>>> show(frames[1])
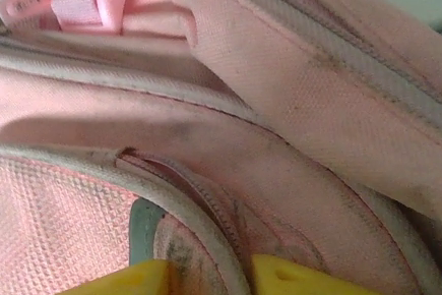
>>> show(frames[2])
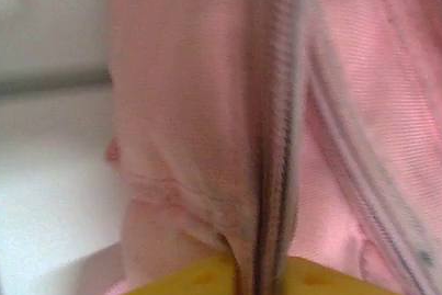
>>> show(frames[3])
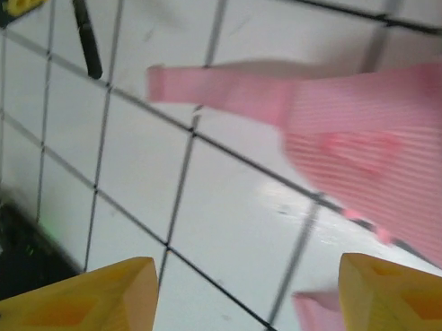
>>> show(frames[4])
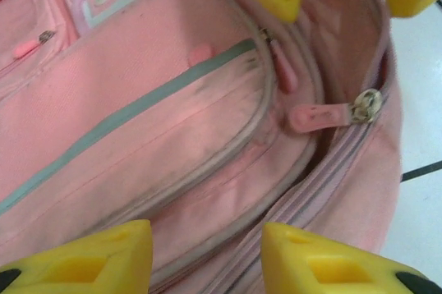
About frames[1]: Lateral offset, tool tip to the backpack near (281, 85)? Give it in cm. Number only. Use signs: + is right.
1.7

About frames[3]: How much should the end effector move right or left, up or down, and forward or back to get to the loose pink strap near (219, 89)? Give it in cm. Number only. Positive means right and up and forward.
-1.4, 0.1, 15.2

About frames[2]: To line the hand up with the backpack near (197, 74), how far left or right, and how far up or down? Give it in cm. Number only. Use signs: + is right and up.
-1.4, 3.7

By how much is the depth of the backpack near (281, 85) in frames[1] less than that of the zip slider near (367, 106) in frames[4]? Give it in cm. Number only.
3.8

